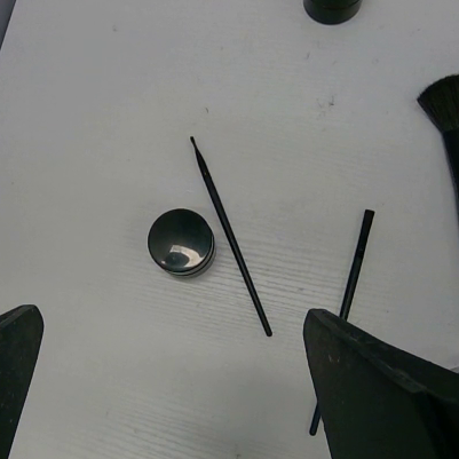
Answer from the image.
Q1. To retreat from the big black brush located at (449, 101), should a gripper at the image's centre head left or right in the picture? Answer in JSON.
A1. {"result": "left"}

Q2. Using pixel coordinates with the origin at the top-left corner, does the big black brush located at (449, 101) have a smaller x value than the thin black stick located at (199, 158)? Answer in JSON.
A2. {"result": "no"}

